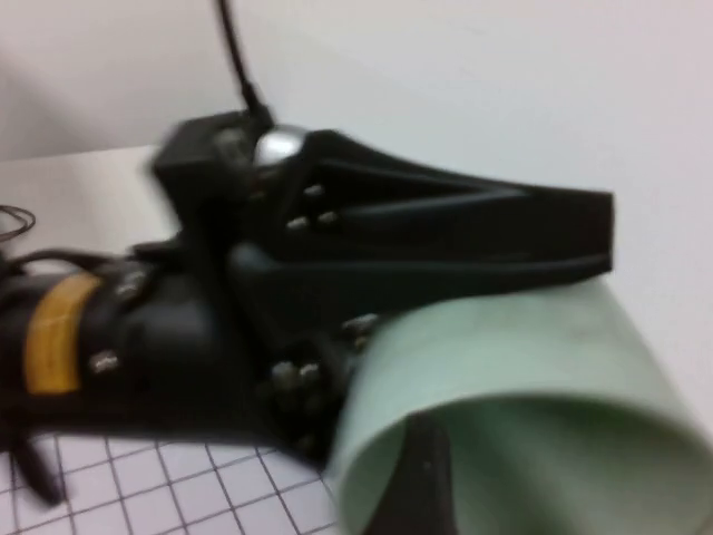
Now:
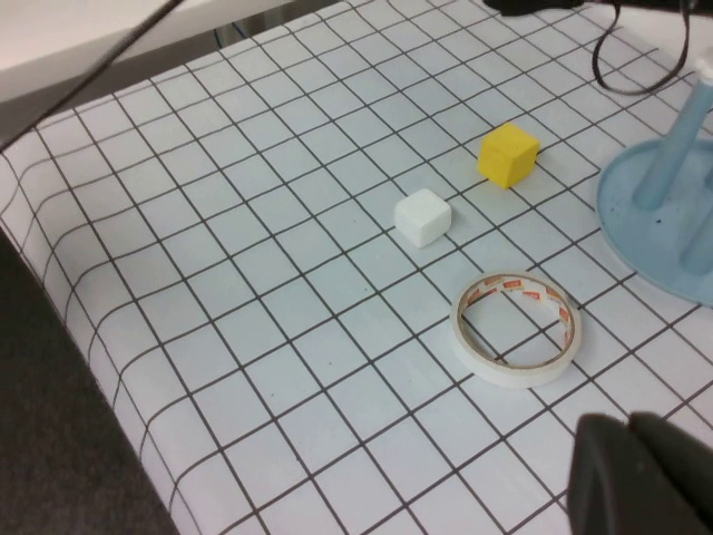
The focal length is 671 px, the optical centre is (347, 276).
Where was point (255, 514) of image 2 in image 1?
out of view
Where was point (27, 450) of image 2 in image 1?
out of view
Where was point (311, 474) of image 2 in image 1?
out of view
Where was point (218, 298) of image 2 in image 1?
out of view
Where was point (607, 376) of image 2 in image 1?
out of view
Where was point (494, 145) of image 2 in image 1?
out of view
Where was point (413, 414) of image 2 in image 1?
out of view
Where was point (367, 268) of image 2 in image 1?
out of view
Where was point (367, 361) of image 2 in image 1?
out of view
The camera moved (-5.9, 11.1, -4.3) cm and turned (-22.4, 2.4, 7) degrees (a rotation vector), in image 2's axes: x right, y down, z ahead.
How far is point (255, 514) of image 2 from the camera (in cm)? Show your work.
In image 1: out of view, so can't triangulate
Depth by eye ≈ 41.8 cm
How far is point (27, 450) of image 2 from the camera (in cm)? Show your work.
In image 1: out of view, so can't triangulate
Depth by eye ≈ 122.5 cm
